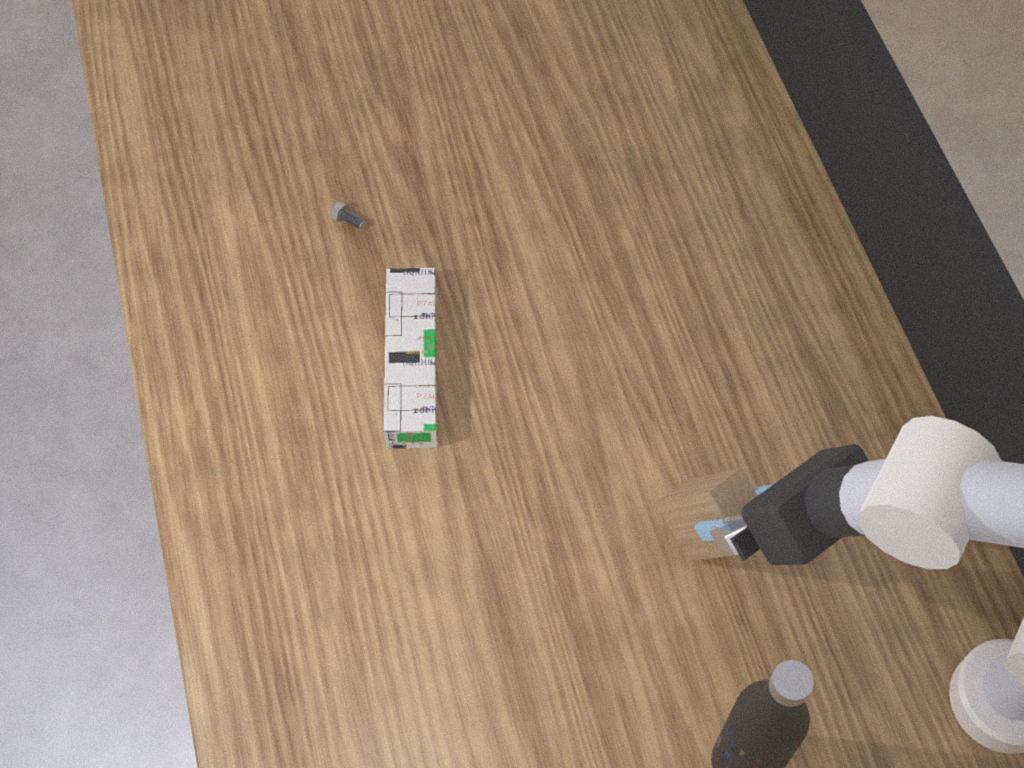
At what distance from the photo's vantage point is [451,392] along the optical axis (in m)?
1.404

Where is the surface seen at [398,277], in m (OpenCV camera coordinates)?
(-0.116, -0.109, 1.428)

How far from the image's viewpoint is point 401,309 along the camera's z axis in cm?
140.9

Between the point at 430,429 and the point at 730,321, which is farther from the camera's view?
the point at 730,321

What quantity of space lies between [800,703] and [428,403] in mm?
490

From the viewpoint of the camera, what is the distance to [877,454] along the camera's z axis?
1.373m

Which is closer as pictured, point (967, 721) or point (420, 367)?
point (967, 721)

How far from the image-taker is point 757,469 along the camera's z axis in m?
1.364

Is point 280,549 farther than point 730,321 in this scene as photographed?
No

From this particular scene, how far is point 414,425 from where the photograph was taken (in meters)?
1.343

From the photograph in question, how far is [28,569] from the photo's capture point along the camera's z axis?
1.951 metres

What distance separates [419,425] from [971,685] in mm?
553

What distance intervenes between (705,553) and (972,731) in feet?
0.907

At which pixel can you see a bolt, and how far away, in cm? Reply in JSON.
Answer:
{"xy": [347, 216], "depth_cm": 149.4}

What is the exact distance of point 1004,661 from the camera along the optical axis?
117.0 centimetres

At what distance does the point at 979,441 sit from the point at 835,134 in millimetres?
620

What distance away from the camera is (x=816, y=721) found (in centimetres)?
124.1

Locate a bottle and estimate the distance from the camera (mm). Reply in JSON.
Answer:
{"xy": [767, 721], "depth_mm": 1066}

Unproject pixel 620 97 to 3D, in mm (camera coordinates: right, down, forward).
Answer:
(124, -328, 1597)
